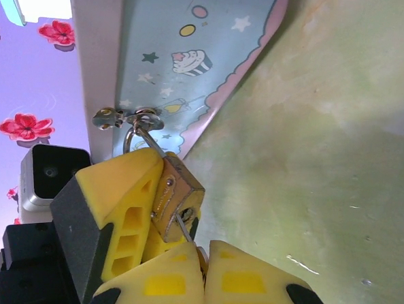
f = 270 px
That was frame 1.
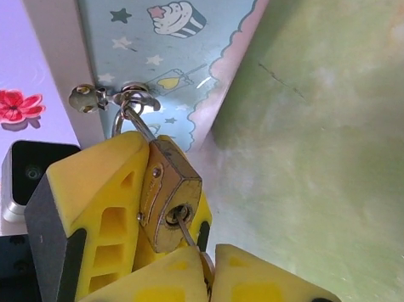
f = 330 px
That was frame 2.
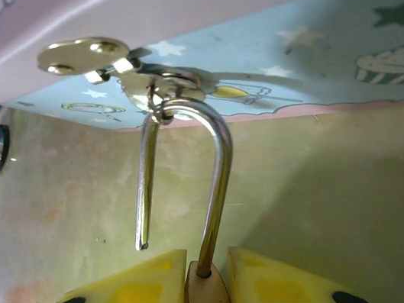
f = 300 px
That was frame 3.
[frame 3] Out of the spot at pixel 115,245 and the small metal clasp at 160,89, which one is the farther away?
spot at pixel 115,245

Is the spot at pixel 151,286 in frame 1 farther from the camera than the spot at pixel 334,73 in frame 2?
no

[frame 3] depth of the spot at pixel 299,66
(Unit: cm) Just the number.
6.2

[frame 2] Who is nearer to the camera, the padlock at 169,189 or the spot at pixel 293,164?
padlock at 169,189

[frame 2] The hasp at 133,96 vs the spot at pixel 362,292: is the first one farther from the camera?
yes

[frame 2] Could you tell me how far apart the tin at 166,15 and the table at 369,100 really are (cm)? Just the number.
7.0

